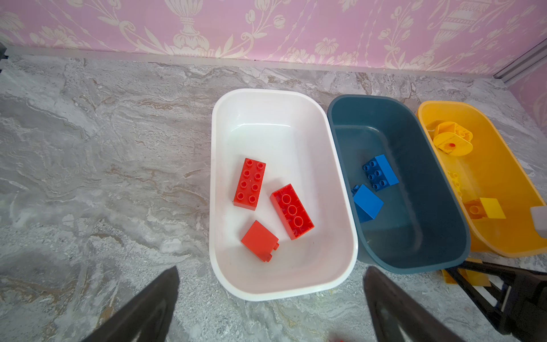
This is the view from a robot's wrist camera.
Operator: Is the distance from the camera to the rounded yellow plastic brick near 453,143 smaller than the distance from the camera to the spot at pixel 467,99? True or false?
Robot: True.
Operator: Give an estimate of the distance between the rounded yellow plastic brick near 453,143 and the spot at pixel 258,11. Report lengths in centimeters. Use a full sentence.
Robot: The rounded yellow plastic brick near 453,143 and the spot at pixel 258,11 sit about 43.0 cm from each other.
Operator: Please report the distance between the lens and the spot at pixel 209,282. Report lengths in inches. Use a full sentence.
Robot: The spot at pixel 209,282 lies at roughly 9.2 in from the camera.
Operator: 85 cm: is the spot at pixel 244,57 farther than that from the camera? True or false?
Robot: False.
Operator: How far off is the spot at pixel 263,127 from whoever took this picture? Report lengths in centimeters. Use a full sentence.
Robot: From the viewpoint of this photo, the spot at pixel 263,127 is 32.7 cm away.
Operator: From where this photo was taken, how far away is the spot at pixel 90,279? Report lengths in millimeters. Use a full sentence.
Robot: The spot at pixel 90,279 is at a depth of 213 mm.
